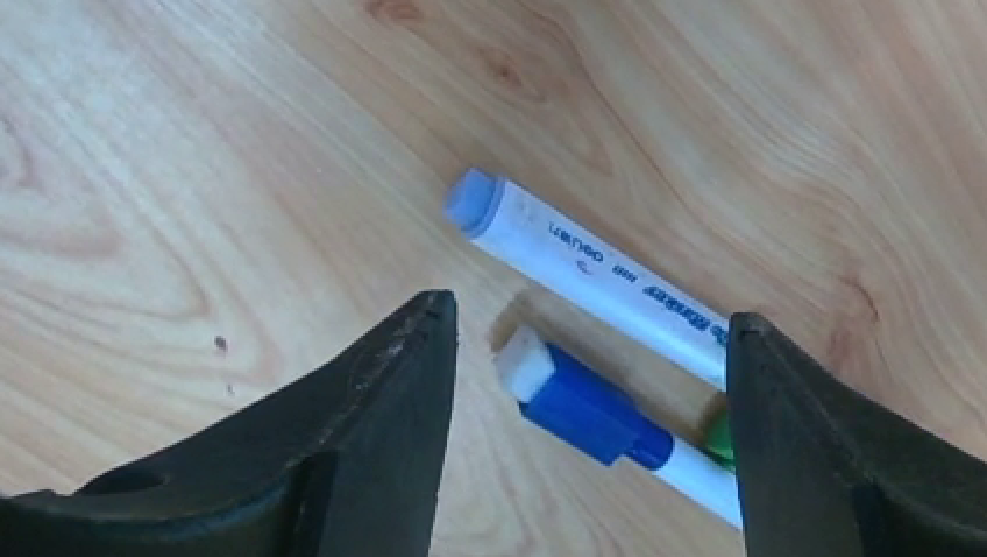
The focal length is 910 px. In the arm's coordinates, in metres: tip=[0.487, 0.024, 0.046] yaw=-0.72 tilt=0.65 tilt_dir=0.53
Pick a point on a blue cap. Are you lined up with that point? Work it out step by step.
Blue cap: pixel (594, 413)
Going straight down, the gripper lands at: (565, 288)
Gap right in the picture ~ 0.005 m
Gap up in the picture ~ -0.026 m
Picture right, in the arm's axes = (cos(yaw), sin(yaw)) = (cos(-0.72), sin(-0.72)) = (0.752, -0.659)
Picture up, in the arm's axes = (-sin(yaw), cos(yaw)) = (0.659, 0.752)
Move = gap right * picture right + gap up * picture up = 0.005 * (0.752, -0.659) + (-0.026) * (0.659, 0.752) = (-0.013, -0.023) m
New position = tip + move = (0.487, 0.024) + (-0.013, -0.023) = (0.474, 0.001) m
Distance to move = sqrt((-0.013)**2 + (-0.023)**2) = 0.026 m
Lined up (within 0.02 m)? 0.026 >= 0.02, so no
